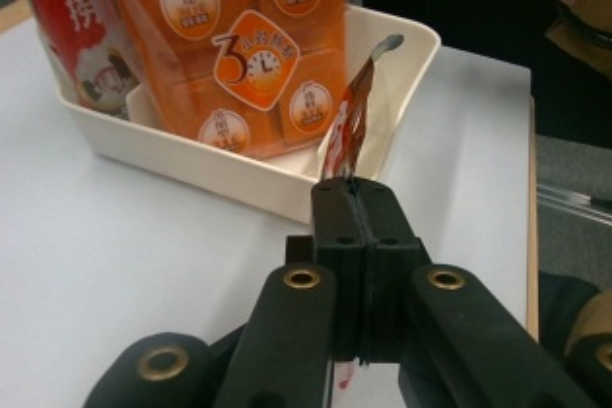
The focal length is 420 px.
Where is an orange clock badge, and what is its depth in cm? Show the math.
Position in the image: (259, 57)
Endpoints: (217, 35), (287, 81)
Size in the image = sqrt((287 - 217)**2 + (81 - 35)**2) = 84 px
Real size ~ 5.3 cm
Depth = focal length * real size / size in the image = 420 * 5.3 / 84 = 26.5 cm
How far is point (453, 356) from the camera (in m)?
0.06
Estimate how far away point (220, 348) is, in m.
0.07
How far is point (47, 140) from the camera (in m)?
0.32
